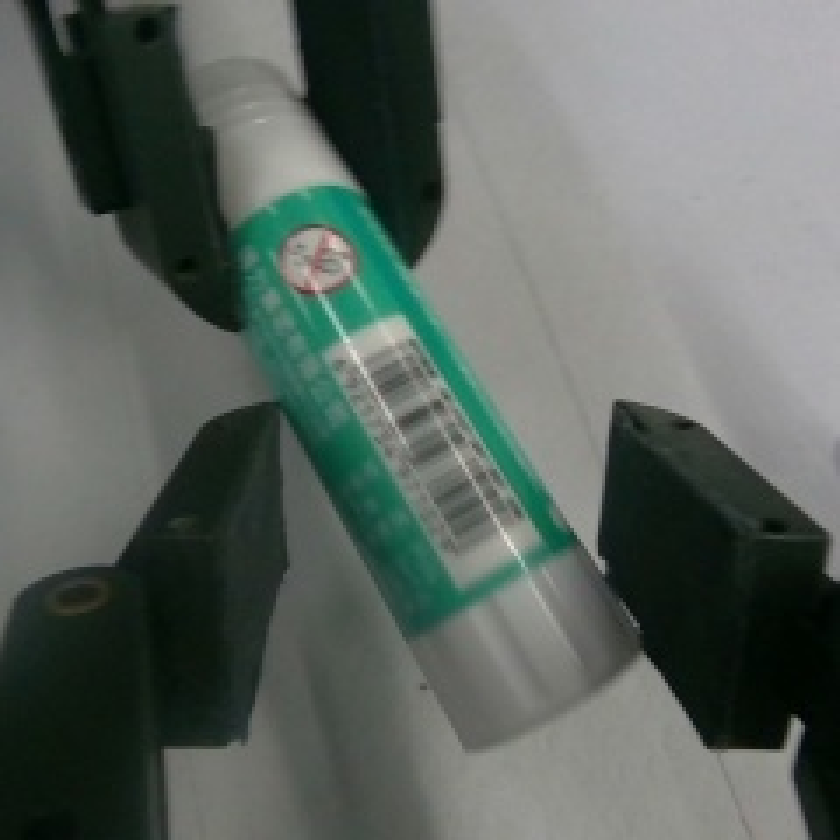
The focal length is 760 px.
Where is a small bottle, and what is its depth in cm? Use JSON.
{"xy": [519, 631], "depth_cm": 8.5}
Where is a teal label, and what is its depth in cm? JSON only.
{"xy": [446, 512], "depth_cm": 8.8}
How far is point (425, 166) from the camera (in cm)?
10.8
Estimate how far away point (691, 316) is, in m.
0.185
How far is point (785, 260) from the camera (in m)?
0.203
